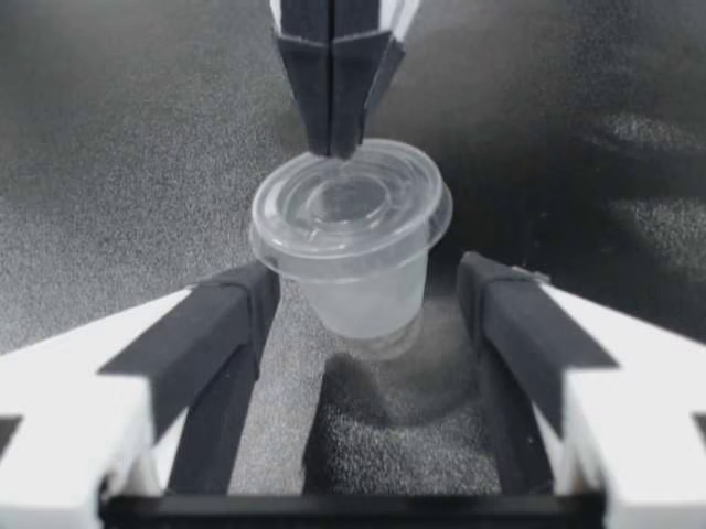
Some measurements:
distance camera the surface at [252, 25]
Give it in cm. 25.6 centimeters
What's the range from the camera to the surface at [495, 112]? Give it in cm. 20.5 centimeters
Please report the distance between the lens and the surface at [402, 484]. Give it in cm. 15.6 centimeters
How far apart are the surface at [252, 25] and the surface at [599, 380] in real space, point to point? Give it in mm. 221 millimeters
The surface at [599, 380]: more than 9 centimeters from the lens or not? No
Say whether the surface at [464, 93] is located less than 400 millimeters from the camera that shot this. Yes
